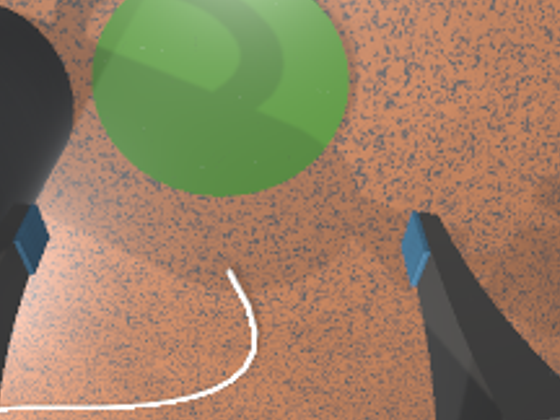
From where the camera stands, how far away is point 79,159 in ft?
0.660

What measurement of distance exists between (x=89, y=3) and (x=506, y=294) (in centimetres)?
28.6

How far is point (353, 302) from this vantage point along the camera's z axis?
10.79 inches

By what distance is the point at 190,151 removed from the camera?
0.198 meters

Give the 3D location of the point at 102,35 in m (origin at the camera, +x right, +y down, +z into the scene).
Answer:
(-0.067, -0.066, 0.163)

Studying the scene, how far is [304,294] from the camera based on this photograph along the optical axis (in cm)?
26.6

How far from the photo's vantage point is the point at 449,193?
227 mm

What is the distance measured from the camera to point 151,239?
23.4 cm

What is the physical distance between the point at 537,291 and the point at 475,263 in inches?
2.72

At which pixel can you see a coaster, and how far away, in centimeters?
(221, 79), 17.8 centimeters

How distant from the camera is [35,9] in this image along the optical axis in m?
0.156

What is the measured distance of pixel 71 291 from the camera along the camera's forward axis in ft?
0.842

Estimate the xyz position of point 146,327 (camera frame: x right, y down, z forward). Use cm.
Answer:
(-8.1, 7.3, 28.0)
